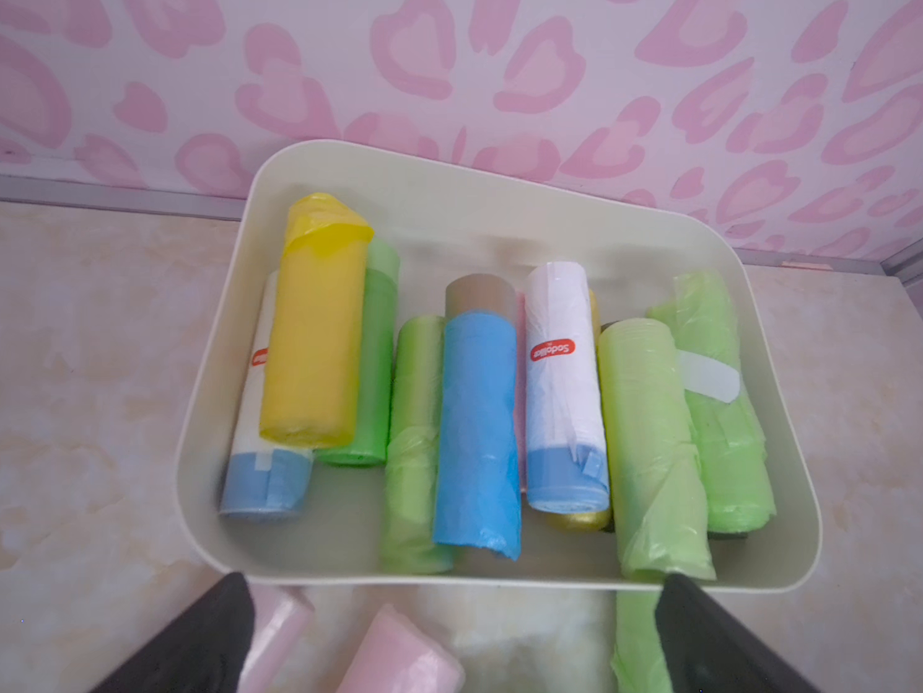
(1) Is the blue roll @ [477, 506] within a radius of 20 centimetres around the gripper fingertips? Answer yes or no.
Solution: yes
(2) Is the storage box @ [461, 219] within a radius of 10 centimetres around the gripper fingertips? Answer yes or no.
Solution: no
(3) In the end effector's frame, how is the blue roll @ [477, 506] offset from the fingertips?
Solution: 1.1 centimetres right, 6.3 centimetres down, 8.8 centimetres forward
